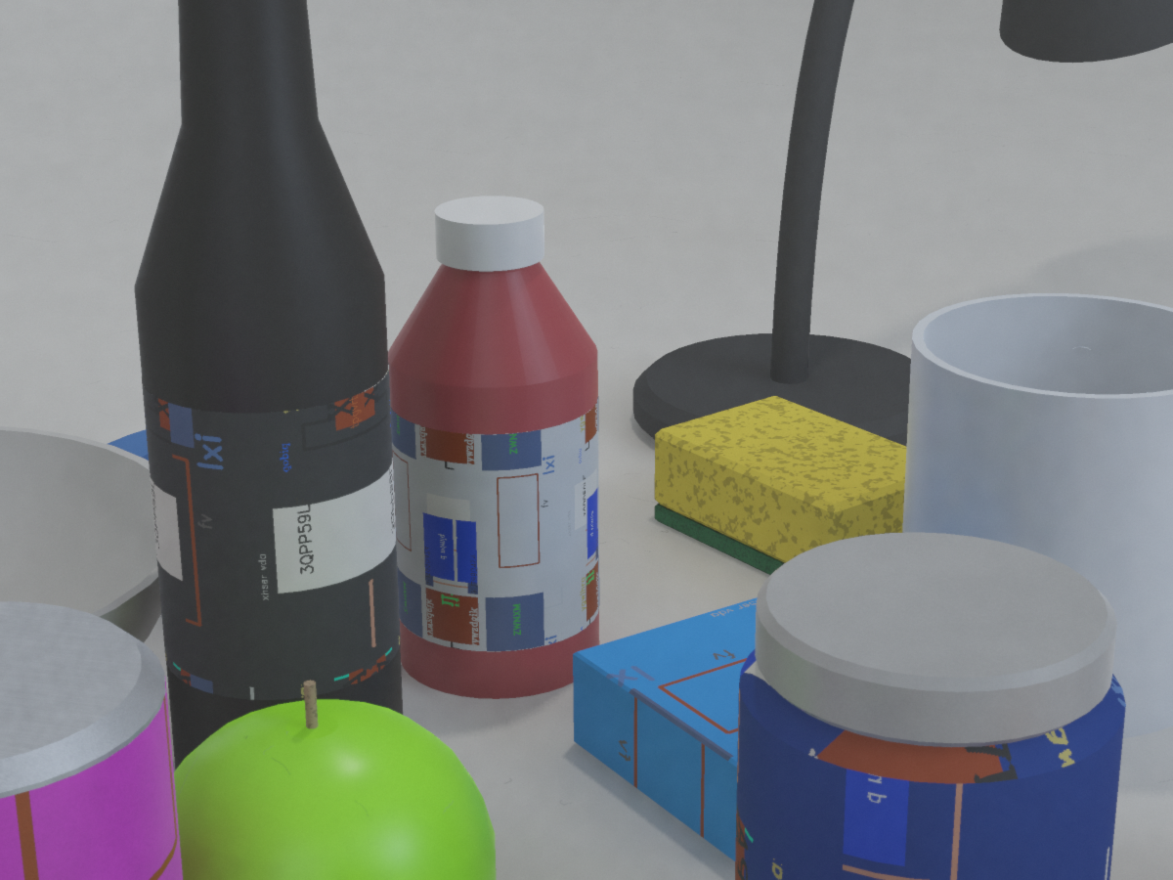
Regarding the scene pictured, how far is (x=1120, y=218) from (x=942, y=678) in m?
0.720

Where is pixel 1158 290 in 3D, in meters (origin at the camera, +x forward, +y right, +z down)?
(0.977, 0.256, -0.067)

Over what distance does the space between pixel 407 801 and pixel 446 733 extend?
154mm

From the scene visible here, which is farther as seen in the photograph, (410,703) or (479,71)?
(479,71)

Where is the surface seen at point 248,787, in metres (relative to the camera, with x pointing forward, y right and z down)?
(0.446, -0.069, 0.071)

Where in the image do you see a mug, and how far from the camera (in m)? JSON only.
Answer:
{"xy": [1058, 455], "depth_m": 0.568}

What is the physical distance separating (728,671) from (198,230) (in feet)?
0.597

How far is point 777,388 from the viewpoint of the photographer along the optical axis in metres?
0.808

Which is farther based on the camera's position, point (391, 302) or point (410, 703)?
point (391, 302)

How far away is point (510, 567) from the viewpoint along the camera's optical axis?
1.989 feet

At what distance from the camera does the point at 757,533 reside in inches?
27.41

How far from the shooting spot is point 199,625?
534 mm

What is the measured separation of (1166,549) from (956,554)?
0.134 m

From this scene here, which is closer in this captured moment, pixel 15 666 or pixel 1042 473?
pixel 15 666

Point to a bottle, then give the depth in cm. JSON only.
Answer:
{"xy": [495, 462], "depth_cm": 59.5}

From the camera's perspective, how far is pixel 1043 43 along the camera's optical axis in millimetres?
851

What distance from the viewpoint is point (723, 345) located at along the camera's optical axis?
855mm

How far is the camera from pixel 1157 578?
0.582m

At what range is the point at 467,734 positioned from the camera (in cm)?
60.1
